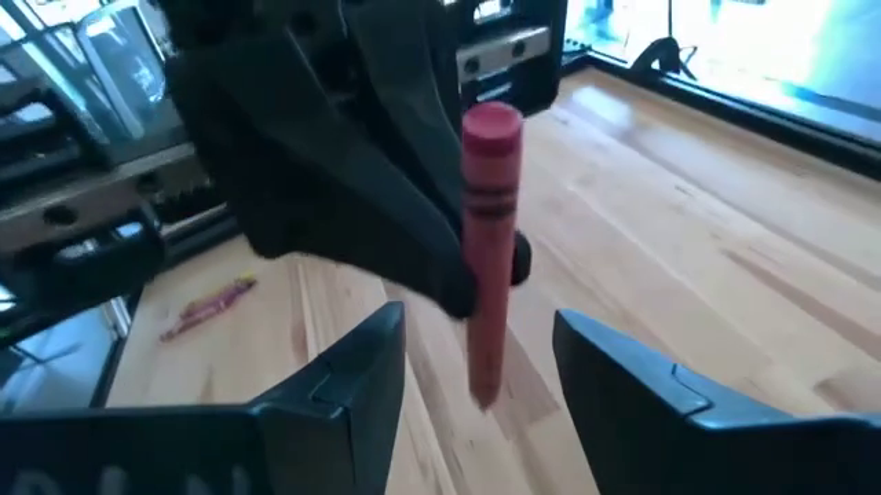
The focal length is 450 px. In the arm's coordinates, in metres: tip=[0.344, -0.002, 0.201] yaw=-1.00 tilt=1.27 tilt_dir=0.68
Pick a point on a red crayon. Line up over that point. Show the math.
Red crayon: at (490, 206)
Going straight down, the gripper lands at: (492, 323)
Offset right in the picture ≈ 0.011 m
Offset up in the picture ≈ -0.016 m (measured parallel to the ground, though from here the point appears above the landing spot)
Picture right, in the arm's axes = (cos(yaw), sin(yaw)) = (cos(-1.00), sin(-1.00)) = (0.540, -0.841)
Picture up, in the arm's axes = (-sin(yaw), cos(yaw)) = (0.841, 0.540)
Move = offset right × picture right + offset up × picture up = 0.011 × (0.540, -0.841) + (-0.016) × (0.841, 0.540) = (-0.008, -0.018) m
Goal = tip + move = (0.344, -0.002) + (-0.008, -0.018) = (0.336, -0.020) m
Length of the move = √((-0.008)² + (-0.018)²) = 0.01970 m
Lined up already (within 0.02 m)? 0.01970 < 0.02, so yes
